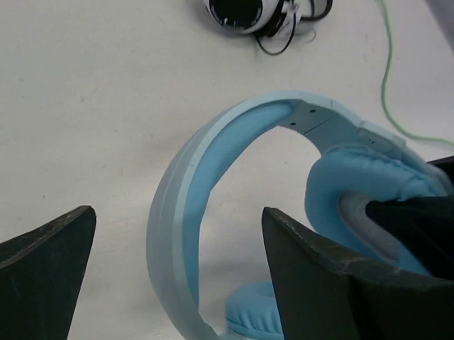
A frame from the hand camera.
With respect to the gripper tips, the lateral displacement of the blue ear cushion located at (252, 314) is 0.05 meters to the right.
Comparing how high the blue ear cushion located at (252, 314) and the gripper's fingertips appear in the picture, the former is lower.
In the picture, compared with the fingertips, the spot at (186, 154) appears higher.
